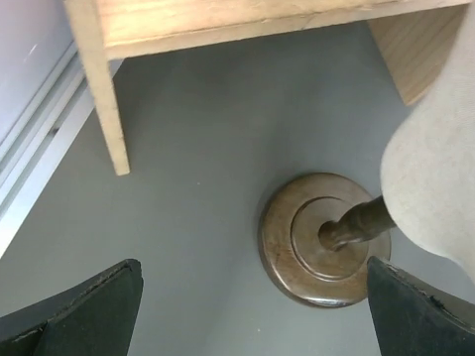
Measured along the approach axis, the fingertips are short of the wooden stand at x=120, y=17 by 5.9 inches.
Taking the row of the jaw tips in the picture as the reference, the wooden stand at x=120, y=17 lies above it.
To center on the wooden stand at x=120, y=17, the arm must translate left.
